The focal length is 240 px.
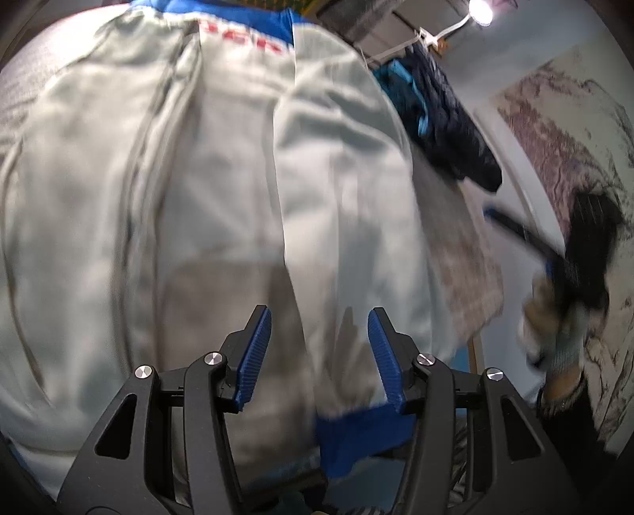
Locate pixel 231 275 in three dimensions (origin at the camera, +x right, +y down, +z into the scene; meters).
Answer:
(-0.055, 0.014, 0.147)

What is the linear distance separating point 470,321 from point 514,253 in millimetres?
907

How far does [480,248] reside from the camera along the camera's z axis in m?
0.510

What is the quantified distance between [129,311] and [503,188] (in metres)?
1.377

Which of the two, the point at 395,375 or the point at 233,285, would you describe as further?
the point at 233,285

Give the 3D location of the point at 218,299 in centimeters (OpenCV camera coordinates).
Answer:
(-6.1, 2.8, 13.7)

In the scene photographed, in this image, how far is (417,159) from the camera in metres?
0.432

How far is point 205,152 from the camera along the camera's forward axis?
0.533ft

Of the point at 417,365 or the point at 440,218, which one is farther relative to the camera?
the point at 440,218

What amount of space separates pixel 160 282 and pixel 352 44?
3.678 ft

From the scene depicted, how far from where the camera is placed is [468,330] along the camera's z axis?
0.321m

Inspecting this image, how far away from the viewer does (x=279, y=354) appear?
0.482 feet

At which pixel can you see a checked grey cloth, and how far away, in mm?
(463, 254), 404 mm

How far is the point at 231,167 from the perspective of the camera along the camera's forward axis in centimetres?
17.3

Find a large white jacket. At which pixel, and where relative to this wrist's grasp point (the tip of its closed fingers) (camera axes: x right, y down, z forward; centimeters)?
[222, 190], offset (-6.9, -7.9, 3.1)

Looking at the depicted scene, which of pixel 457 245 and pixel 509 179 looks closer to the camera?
pixel 457 245

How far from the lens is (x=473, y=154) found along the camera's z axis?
1.272 feet

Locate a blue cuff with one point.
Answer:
(357, 436)

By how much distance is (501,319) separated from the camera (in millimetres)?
940

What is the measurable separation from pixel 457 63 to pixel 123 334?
1.920 m
